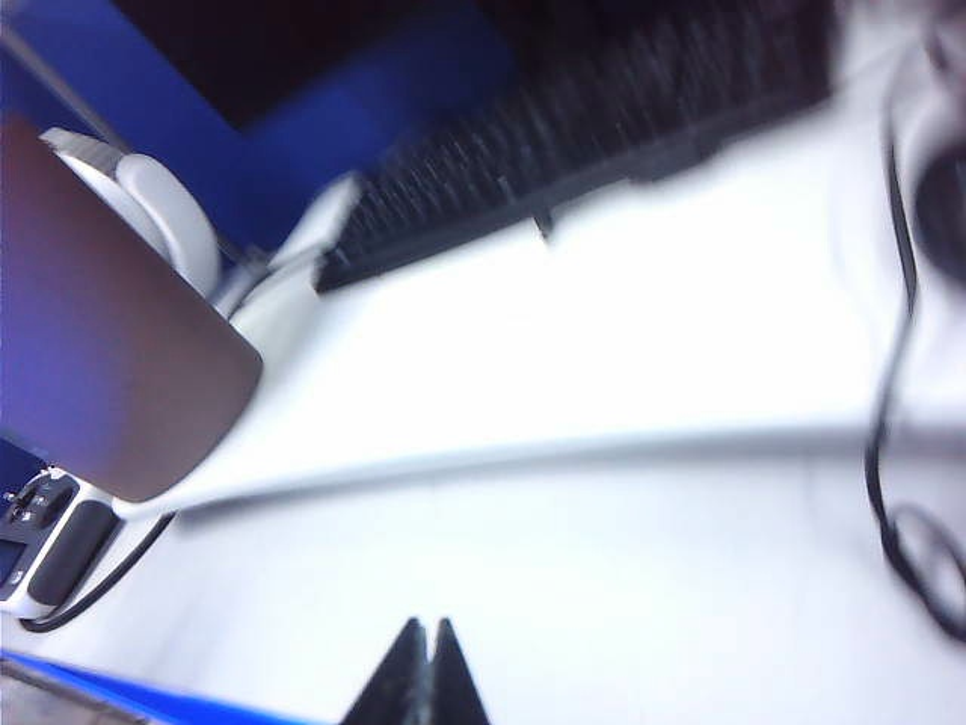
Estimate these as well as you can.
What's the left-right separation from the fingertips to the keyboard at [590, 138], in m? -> Roughly 0.066 m right.
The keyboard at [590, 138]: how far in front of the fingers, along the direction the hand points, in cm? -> That'd be 40.3 cm.
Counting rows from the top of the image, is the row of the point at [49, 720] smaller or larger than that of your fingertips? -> The row number is larger for the point at [49, 720].
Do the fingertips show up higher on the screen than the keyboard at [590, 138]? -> No.
